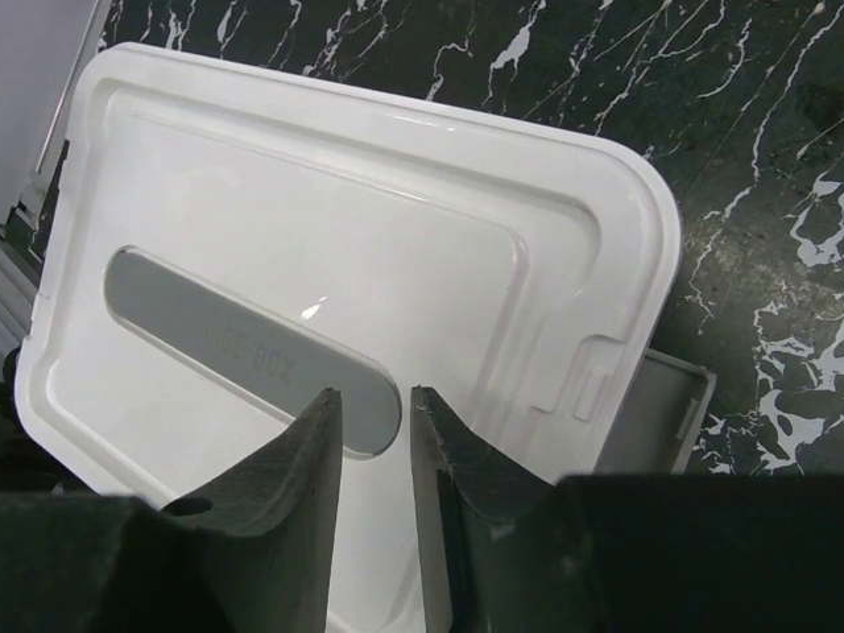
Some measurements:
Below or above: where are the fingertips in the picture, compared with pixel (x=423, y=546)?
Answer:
Above
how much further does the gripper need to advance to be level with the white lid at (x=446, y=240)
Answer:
2.3 in
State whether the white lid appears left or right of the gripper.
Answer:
Right
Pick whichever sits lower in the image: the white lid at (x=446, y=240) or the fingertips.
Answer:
The fingertips
